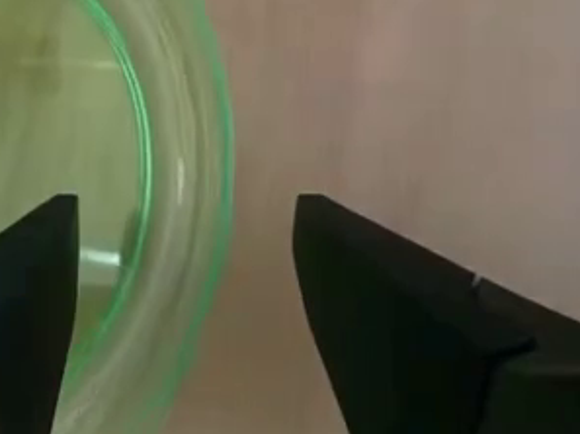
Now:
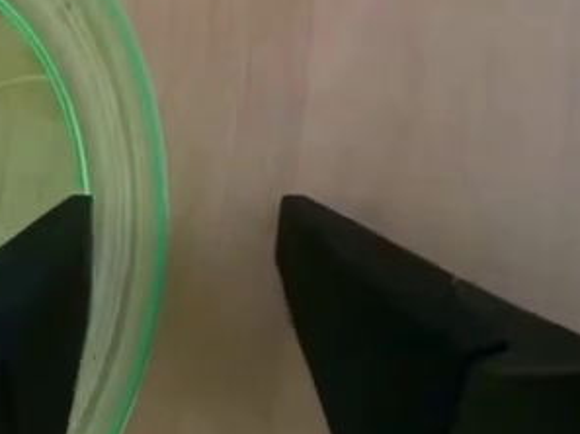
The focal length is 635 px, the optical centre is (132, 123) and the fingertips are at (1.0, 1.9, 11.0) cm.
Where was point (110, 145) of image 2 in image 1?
[177, 122]
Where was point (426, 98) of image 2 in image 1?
[458, 94]
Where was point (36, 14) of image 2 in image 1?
out of view
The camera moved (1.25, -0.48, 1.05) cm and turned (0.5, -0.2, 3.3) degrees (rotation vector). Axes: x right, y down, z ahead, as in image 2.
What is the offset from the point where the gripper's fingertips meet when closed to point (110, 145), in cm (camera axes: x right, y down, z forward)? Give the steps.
Match in image 1: (177, 122)
Lens distortion: small
With the camera's turn undone = (177, 122) rotated by (-0.5, 0.2, -3.3) degrees = (179, 125)
Disparity in x = 179 − 110 = 69 px
Pixels from centre = 179 − 132 = 47 px
Depth = (focal length × move right − pixels from centre × move ahead) / disparity = (635 × 1.25 − 47 × 1.05) / 69 = (793.75 − 49.35) / 69 = 744.4 / 69 = 10.8 cm
Right of the camera = (x − centre x) × depth / focal length = (110 − 132) × 10.8 / 635 = -0.4 cm
Down from the camera = (y − centre y) × depth / focal length = (145 − 123) × 10.8 / 635 = 0.4 cm
Offset = (right, down, depth) − fingertips = (-0.4, 0.4, 10.8) − (1.0, 1.9, 11.0) = (-1.4, -1.5, -0.2) cm
If I closed now, would that point be between the fingertips? maybe
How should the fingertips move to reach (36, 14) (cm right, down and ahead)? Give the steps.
Match in image 1: out of view, so can't triangulate
Depth by eye ≈ 12.4 cm
Right of the camera = (x − centre x) × depth / focal length = (36 − 132) × 12.4 / 635 = -1.9 cm
Down from the camera = (y − centre y) × depth / focal length = (14 − 123) × 12.4 / 635 = -2.1 cm
Offset = (right, down, depth) − fingertips = (-1.9, -2.1, 12.4) − (1.0, 1.9, 11.0) = (-2.9, -4.0, 1.4) cm
If I closed now, would that point be between the fingertips? no
